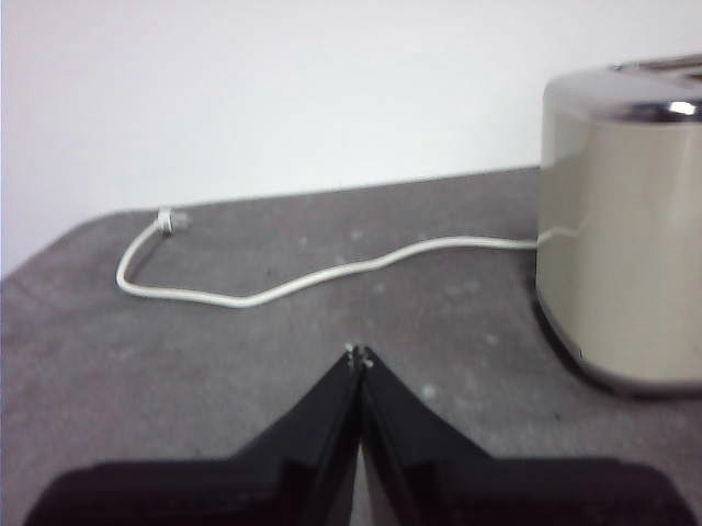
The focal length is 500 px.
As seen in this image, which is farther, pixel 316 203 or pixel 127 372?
pixel 316 203

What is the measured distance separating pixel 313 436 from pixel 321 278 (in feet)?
1.371

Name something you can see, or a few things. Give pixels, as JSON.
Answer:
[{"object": "white cord", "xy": [276, 292]}]

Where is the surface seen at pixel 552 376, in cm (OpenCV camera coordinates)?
(12.9, 7.5, 33.3)

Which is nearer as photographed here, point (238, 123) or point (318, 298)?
point (318, 298)

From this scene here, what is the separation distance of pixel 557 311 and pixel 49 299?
1.665 ft

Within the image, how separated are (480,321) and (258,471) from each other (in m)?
0.364

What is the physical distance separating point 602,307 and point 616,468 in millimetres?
255

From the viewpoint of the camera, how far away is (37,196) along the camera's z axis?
77.9 centimetres

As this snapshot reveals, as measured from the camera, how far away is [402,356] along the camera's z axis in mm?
373

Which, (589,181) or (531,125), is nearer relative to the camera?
(589,181)

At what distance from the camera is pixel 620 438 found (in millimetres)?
280

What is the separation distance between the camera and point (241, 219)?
700mm

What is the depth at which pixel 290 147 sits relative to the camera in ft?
2.501

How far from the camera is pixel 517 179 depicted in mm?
721

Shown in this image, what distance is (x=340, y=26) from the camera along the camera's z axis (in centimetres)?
69.0

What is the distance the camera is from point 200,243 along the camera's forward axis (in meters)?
0.635

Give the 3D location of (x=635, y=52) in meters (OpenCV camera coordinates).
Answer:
(0.391, -0.300, 0.708)
